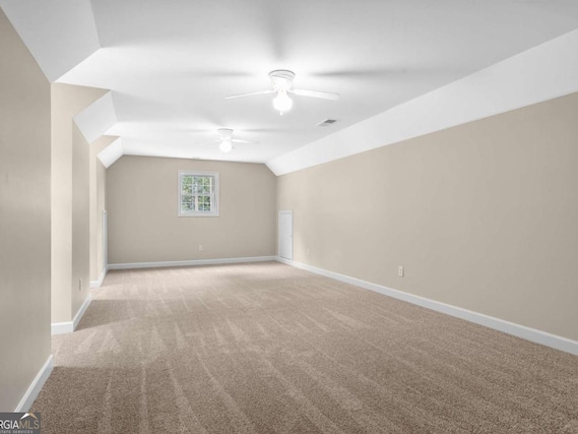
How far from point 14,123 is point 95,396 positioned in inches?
75.8

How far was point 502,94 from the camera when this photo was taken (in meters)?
3.78

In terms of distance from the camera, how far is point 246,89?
4.46m

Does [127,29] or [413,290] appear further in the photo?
[413,290]

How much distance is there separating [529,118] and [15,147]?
4.42 meters

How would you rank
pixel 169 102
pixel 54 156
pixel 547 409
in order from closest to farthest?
pixel 547 409
pixel 54 156
pixel 169 102

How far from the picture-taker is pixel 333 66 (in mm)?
3731

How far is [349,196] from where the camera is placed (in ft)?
22.7

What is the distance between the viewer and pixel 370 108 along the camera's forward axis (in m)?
5.18

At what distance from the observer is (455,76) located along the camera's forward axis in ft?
13.0

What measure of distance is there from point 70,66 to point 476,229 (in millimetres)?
4499

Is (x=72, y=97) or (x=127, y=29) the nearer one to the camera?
(x=127, y=29)

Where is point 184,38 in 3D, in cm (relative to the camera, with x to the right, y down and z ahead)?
(-89, -153, 313)

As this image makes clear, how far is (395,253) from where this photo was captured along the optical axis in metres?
5.67

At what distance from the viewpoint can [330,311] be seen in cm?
491

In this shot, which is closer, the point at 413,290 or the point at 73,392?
the point at 73,392

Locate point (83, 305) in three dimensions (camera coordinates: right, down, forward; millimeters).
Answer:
(-2792, 1205, 5041)

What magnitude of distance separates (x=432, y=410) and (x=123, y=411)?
6.71ft

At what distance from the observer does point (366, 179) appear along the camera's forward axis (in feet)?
21.1

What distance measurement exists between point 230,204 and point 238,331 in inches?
249

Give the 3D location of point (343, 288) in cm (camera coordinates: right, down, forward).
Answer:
(99, 127, 647)

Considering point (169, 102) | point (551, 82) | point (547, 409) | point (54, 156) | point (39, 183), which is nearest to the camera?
point (547, 409)

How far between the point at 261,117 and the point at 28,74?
11.4 ft
